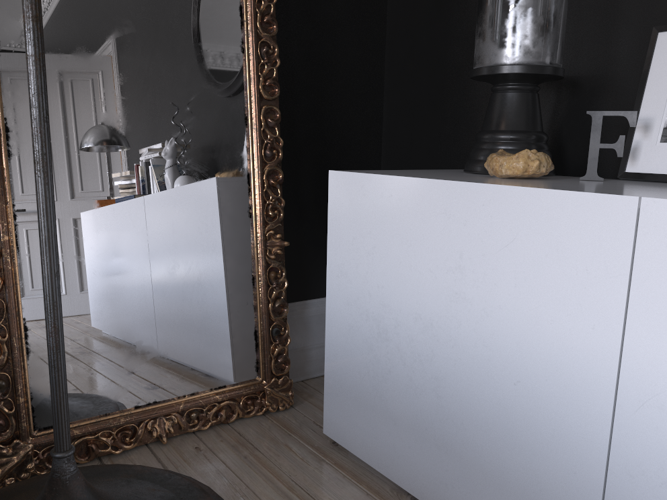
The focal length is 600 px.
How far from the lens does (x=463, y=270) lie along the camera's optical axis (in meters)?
1.37

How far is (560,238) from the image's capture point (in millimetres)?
1156

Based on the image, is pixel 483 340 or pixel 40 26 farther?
pixel 483 340

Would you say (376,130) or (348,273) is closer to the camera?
(348,273)

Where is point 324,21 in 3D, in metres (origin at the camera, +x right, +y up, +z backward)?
(-0.03, 0.87, -2.29)

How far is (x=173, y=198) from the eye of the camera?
6.22 feet

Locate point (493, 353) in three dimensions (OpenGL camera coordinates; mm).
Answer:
(353, -230, -1315)

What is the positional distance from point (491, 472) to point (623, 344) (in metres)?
0.46

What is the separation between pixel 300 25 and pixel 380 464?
5.15ft

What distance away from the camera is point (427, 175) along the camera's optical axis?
5.25 ft

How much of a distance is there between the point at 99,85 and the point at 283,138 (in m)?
0.72

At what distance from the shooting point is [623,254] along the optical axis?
106cm

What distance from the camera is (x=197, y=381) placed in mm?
1987

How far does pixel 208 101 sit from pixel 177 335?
0.77 meters

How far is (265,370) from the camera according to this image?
212 cm

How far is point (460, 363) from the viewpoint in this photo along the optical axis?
4.59 feet

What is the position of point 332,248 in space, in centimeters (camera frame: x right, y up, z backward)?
(0, 0, -178)

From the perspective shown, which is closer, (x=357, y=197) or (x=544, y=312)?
(x=544, y=312)

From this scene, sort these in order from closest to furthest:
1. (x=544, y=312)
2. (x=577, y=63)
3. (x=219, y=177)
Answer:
(x=544, y=312) → (x=577, y=63) → (x=219, y=177)

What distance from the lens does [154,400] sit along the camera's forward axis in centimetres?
191

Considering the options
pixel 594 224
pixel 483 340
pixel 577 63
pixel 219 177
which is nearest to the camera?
pixel 594 224

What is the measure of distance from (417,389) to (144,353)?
88 centimetres

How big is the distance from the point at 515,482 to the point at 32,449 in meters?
1.30
